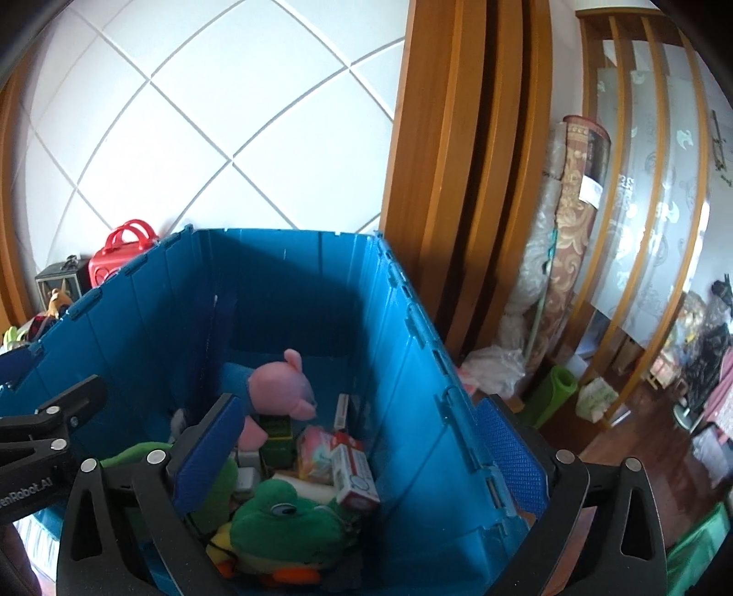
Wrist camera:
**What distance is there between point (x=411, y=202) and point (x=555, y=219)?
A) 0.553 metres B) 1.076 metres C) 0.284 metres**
A)

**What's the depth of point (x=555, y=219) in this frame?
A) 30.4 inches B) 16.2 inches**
A)

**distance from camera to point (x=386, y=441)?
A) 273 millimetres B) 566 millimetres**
A)

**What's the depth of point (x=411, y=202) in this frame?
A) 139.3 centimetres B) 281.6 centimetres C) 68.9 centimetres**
C)

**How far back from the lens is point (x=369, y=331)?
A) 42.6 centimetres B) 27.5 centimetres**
A)

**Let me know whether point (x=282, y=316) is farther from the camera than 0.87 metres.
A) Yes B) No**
B)

